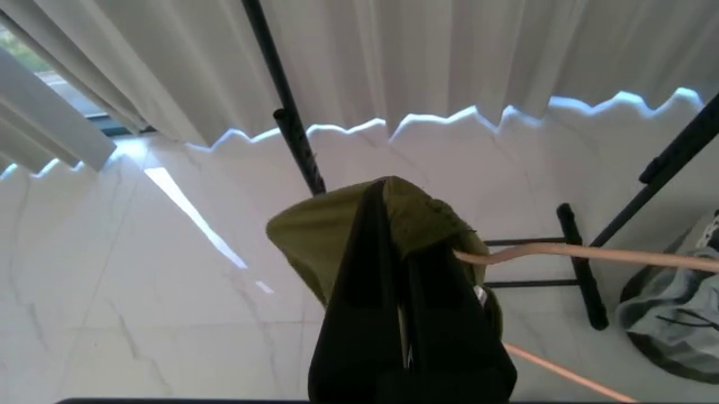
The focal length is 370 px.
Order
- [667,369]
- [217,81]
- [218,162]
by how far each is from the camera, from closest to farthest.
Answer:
[667,369]
[217,81]
[218,162]

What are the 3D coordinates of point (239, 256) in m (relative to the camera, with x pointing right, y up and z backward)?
(-0.437, -0.191, -1.334)

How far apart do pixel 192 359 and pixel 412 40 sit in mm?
1276

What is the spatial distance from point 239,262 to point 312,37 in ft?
2.71

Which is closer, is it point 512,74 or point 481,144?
point 512,74

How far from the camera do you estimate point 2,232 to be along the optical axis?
1.53 metres

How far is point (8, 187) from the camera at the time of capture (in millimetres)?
1656

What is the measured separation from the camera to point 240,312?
122.6 centimetres

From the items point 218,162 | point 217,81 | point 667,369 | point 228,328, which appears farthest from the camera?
point 218,162

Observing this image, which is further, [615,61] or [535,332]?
[615,61]

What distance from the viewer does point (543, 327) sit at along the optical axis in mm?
1071

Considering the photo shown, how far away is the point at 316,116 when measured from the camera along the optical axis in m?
1.54

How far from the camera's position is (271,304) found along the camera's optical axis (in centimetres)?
122.6

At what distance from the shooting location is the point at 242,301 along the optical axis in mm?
1244

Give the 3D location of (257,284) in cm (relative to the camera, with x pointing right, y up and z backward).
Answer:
(-35.3, -28.0, -127.1)

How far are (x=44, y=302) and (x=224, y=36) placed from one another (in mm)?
1186

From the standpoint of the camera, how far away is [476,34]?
3.906ft

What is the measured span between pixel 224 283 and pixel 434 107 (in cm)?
104.9

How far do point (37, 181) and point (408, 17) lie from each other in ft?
5.85

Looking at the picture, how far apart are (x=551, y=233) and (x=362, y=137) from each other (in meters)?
0.80

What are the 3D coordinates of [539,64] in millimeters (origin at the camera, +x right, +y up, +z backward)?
(629, 489, -1260)

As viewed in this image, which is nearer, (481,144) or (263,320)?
(263,320)

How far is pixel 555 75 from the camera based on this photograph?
1257 millimetres
